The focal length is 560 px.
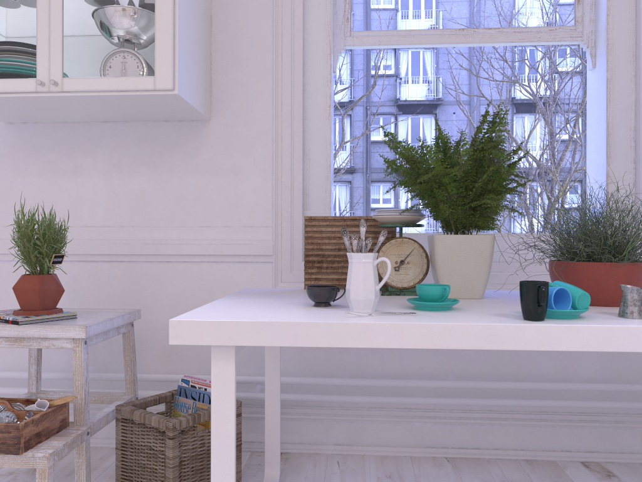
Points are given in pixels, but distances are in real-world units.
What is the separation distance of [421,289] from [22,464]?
1.08m

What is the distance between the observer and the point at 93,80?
1.75 metres

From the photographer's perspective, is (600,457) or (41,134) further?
(41,134)

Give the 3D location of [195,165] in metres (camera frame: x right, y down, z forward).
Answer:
(-0.48, -0.29, 2.13)

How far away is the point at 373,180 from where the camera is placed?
5.41m

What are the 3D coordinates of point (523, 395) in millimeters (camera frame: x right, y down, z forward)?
(747, 567, 2048)

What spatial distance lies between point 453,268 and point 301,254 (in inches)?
29.5

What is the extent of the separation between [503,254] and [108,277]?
1517 mm

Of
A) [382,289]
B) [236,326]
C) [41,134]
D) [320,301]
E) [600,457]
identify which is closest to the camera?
[236,326]

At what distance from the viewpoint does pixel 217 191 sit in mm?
2127

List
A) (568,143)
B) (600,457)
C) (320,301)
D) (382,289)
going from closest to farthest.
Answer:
(320,301) < (382,289) < (600,457) < (568,143)

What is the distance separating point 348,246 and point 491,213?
1.61 ft

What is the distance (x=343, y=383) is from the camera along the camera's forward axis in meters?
2.03

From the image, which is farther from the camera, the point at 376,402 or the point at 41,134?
the point at 41,134

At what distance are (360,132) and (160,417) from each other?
422 centimetres

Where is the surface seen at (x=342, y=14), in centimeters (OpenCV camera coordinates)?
(9, -91, 222)

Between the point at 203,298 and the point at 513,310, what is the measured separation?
4.09 feet

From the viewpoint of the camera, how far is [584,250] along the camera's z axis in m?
1.35

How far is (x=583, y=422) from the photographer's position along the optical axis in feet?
6.64

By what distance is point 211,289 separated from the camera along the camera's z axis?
2129mm

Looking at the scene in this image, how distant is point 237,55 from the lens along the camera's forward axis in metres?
2.12

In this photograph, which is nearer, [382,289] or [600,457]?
[382,289]

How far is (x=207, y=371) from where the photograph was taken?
2.13 m
